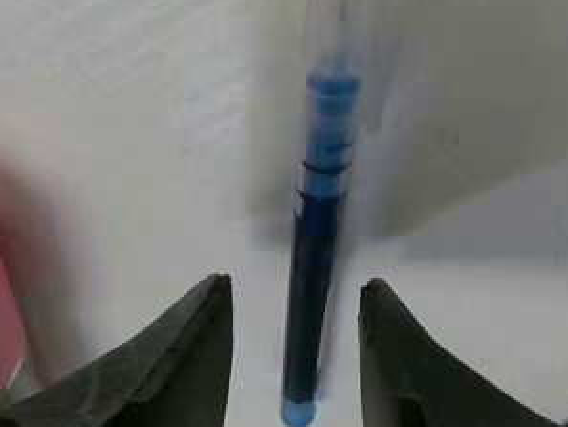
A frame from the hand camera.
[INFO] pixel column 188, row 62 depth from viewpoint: 13 cm.
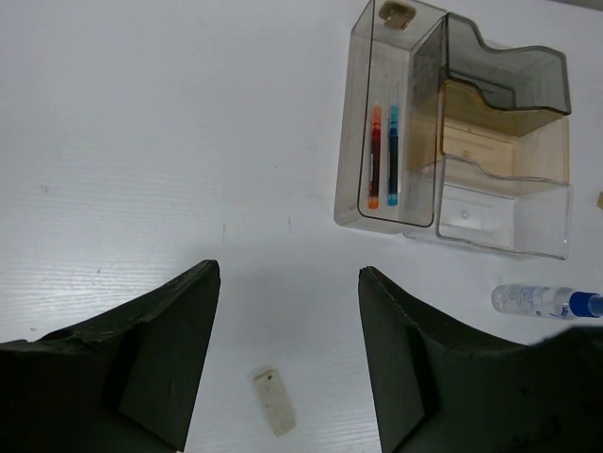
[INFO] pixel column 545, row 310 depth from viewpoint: 36 cm.
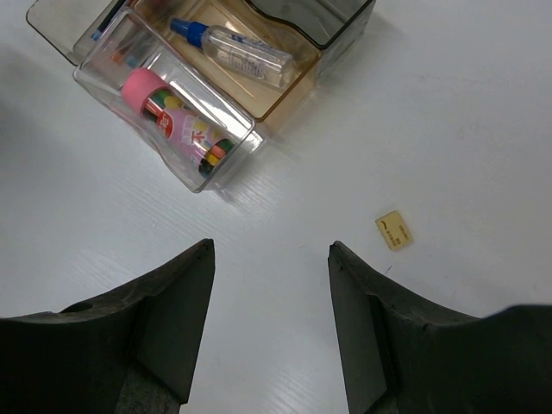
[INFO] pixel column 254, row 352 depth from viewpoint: 34 cm.
